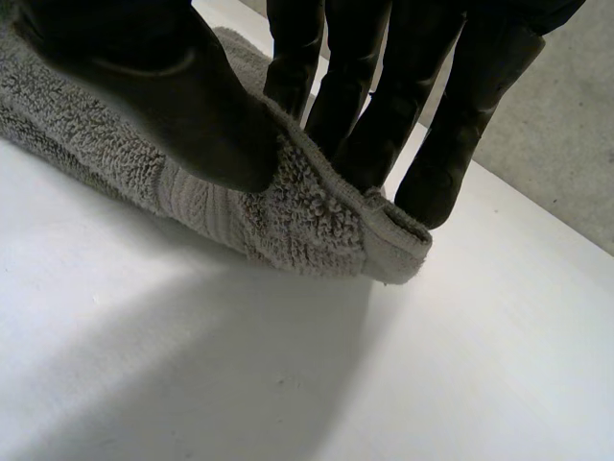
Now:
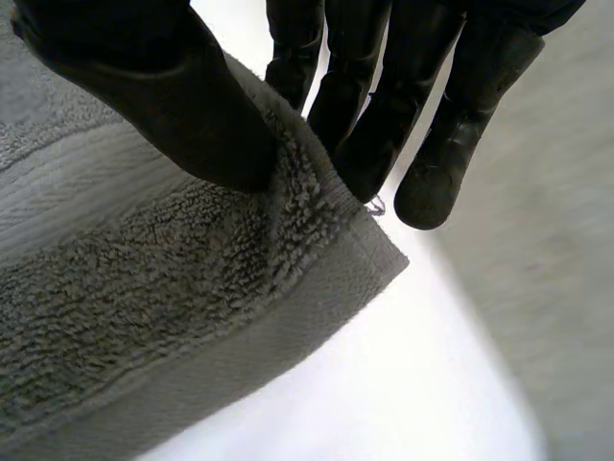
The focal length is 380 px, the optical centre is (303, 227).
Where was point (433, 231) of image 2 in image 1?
[495, 169]
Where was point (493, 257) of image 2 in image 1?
[568, 166]
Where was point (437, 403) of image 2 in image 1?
[602, 303]
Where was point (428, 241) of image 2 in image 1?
[496, 178]
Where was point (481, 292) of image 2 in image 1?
[570, 205]
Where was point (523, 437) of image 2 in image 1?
out of view
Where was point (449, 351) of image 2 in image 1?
[577, 260]
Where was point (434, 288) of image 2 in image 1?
[528, 212]
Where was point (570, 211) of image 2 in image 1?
out of view
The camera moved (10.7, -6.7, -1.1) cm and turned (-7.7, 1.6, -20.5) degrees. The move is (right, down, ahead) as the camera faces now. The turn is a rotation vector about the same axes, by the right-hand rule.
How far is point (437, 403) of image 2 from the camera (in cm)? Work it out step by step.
Match in image 1: (602, 303)
Lens distortion: small
Without the rotation = (602, 303) rotated by (7.7, -1.6, 20.5) degrees = (542, 343)
Disparity in x = 542 − 437 = 105 px
Pixels from centre = 542 − 303 = 239 px
Depth = (focal length × move right − pixels from centre × move ahead) / disparity = (380 × 10.7 − 239 × (-1.1)) / 105 = (4066 − (-262.9)) / 105 = 4328.9 / 105 = 41.2 cm
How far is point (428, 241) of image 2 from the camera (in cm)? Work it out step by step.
Match in image 1: (496, 178)
Lens distortion: small
Without the rotation = (496, 178) rotated by (7.7, -1.6, 20.5) degrees = (500, 197)
Disparity in x = 500 − 428 = 72 px
Pixels from centre = 500 − 303 = 197 px
Depth = (focal length × move right − pixels from centre × move ahead) / disparity = (380 × 10.7 − 197 × (-1.1)) / 72 = (4066 − (-216.7)) / 72 = 4282.7 / 72 = 59.5 cm
